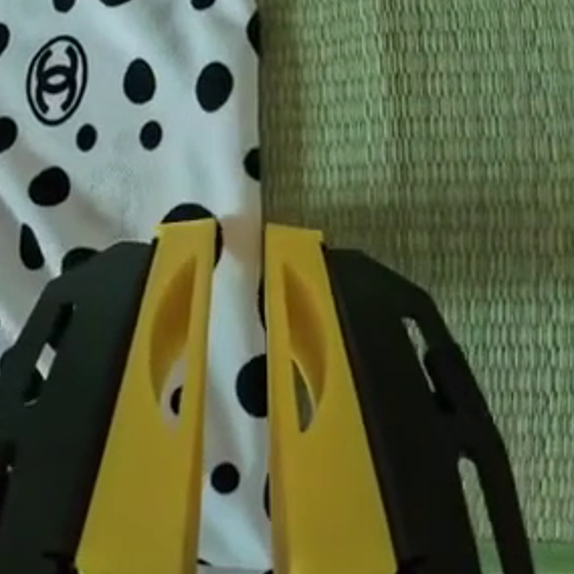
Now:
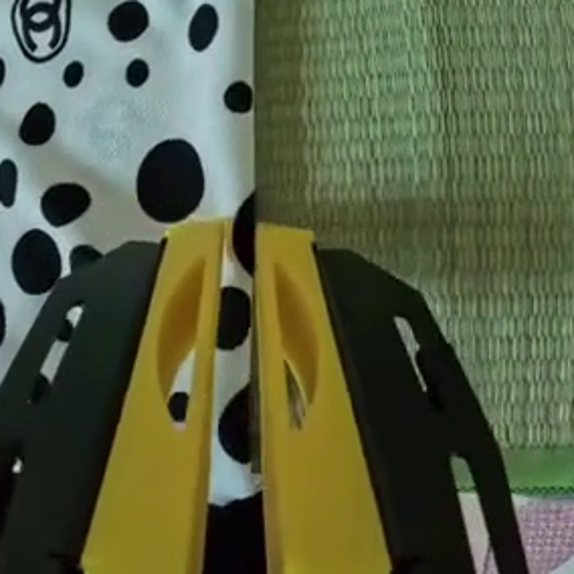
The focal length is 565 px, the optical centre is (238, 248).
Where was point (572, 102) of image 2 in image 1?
[538, 195]
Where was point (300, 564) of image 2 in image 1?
on the gripper
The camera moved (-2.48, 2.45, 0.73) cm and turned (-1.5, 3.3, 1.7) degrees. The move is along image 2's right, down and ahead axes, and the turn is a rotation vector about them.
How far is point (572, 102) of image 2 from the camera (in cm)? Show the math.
Same point in image 1: (538, 195)
Lens distortion: too large to triangulate
Depth by eye ≈ 16.7 cm
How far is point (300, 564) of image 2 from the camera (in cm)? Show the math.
Same point in image 1: it moves with the camera, so can't triangulate
Depth by eye ≈ 6.0 cm
